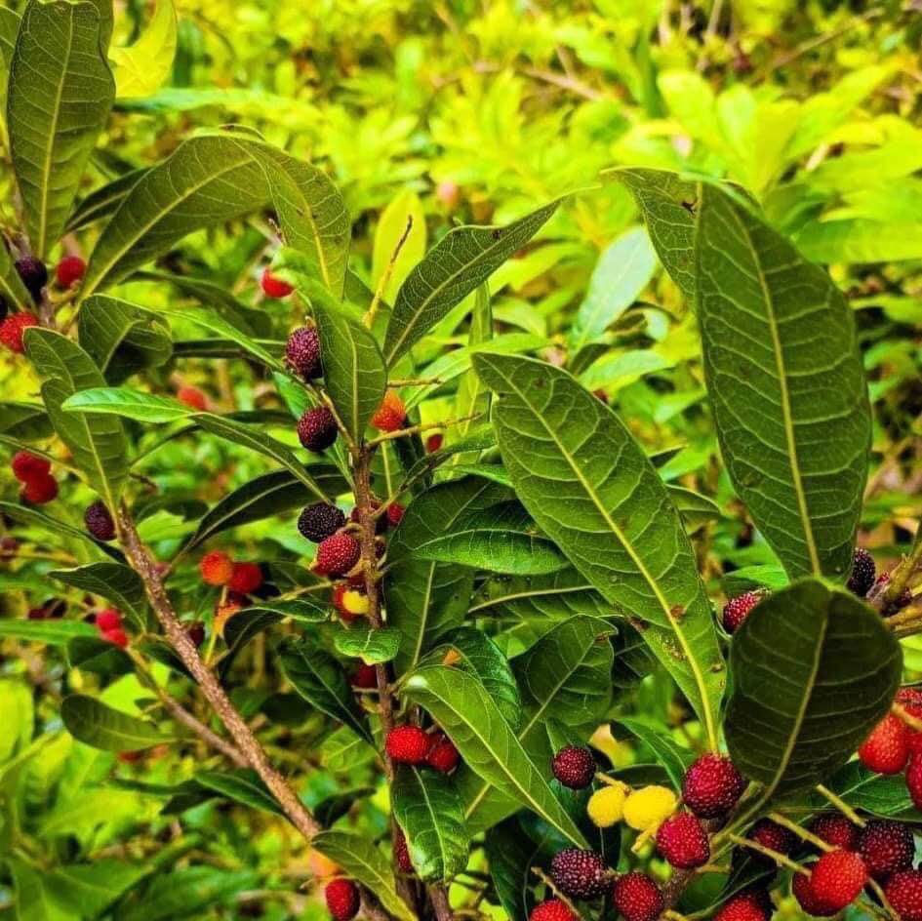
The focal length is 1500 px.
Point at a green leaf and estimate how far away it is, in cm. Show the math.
Pixel: (609, 515)
Endpoints: (506, 357), (714, 743)
Size in the image = sqrt((714 - 506)^2 + (743 - 357)^2) = 438 px
Real size: about 9.2 cm
Depth = focal length * real size / size in the image = 1500 * 9.2 / 438 = 31.5 cm
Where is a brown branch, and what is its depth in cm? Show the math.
Pixel: (209, 679)
Endpoints: (118, 515), (308, 840)
Size in the image = sqrt((308 - 118)^2 + (840 - 515)^2) = 376 px
Real size: about 10.6 cm
Depth = focal length * real size / size in the image = 1500 * 10.6 / 376 = 42.3 cm
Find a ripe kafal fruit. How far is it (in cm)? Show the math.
Pixel: (712, 786)
Endpoints: (698, 816), (727, 758)
Size in the image = sqrt((727 - 698)^2 + (816 - 758)^2) = 65 px
Real size: about 1.3 cm
Depth = focal length * real size / size in the image = 1500 * 1.3 / 65 = 30.0 cm
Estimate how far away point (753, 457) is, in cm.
28.6
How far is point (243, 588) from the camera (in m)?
0.454
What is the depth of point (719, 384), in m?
0.279
